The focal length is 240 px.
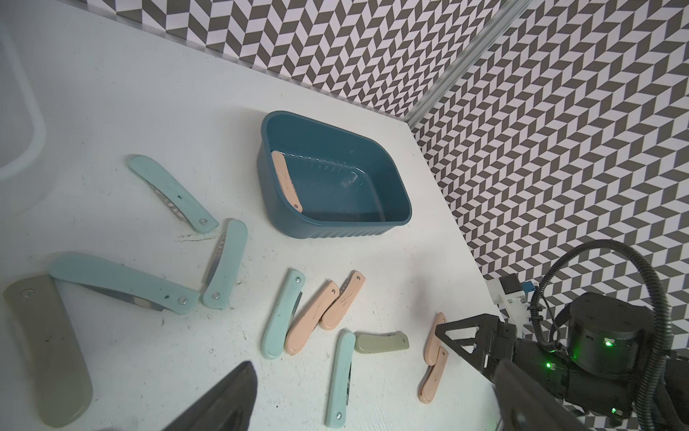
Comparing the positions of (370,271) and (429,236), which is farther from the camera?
(429,236)

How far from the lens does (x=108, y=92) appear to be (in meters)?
0.27

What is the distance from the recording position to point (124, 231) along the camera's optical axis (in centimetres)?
22.4

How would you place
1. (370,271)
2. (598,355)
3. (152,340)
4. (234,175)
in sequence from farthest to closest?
(370,271) → (234,175) → (598,355) → (152,340)

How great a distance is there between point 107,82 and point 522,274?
2.852 ft

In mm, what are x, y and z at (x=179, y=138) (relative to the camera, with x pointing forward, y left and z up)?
(295, 227, 106)

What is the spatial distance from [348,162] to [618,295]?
0.66m

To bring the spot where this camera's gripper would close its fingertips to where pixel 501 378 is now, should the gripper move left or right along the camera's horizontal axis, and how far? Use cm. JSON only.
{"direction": "right", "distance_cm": 4.8}

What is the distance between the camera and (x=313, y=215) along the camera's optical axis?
377 mm

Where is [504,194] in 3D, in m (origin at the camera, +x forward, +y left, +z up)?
(0.671, -0.387, 0.094)

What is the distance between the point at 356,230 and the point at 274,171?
14.3cm

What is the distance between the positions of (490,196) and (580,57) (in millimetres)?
334

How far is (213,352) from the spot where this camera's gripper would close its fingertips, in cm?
20.5

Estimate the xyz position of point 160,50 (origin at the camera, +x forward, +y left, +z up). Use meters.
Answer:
(0.326, 0.277, 0.228)

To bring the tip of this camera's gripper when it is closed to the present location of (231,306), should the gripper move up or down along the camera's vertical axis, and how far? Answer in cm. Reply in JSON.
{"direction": "down", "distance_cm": 2.6}

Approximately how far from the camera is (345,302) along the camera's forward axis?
1.114ft

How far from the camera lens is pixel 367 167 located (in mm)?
495

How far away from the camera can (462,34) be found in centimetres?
61.3

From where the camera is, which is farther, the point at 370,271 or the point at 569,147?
the point at 569,147

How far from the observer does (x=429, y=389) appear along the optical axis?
0.37 meters

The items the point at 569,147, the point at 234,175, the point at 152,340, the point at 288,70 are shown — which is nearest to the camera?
the point at 152,340

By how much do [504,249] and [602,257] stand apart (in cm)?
20.4

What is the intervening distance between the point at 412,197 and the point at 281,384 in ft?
1.51

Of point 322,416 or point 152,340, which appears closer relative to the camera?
point 152,340

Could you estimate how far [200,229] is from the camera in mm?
259

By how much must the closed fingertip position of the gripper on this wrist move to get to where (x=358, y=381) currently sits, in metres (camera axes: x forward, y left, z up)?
(0.215, 0.009, -0.132)

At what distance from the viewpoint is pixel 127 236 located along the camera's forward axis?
0.22 meters
